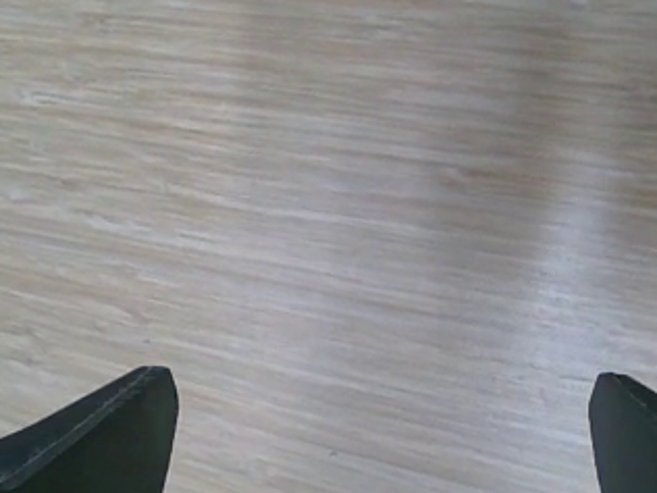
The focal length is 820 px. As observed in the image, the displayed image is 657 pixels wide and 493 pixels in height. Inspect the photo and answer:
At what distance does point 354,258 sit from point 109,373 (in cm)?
11.4

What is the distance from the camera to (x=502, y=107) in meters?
0.23

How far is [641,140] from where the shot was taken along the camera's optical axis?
0.691 ft

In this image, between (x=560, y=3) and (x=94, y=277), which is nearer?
(x=560, y=3)

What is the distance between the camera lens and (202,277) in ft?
0.93

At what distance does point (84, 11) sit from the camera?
0.917ft

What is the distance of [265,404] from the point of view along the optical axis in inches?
11.10

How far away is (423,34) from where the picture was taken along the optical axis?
231 millimetres

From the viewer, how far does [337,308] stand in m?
0.26

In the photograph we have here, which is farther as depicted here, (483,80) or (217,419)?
(217,419)

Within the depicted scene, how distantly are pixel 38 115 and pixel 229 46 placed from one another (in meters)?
0.08

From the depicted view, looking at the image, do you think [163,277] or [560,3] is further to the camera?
[163,277]

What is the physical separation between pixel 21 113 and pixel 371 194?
5.37 inches

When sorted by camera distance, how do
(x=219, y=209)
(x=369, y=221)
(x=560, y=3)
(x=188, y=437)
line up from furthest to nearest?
(x=188, y=437)
(x=219, y=209)
(x=369, y=221)
(x=560, y=3)

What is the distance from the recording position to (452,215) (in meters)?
0.24

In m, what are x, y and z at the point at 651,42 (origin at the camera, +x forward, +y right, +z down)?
(0.205, 0.083, -0.052)

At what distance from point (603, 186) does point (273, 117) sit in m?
0.10

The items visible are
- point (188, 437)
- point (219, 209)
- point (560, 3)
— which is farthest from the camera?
point (188, 437)

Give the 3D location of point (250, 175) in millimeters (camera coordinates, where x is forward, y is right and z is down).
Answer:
(265, -24, -22)

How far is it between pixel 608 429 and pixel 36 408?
258 mm

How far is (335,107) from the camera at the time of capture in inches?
9.74

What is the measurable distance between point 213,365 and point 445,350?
0.09 m

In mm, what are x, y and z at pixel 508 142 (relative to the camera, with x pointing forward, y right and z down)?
(226, 50, -29)
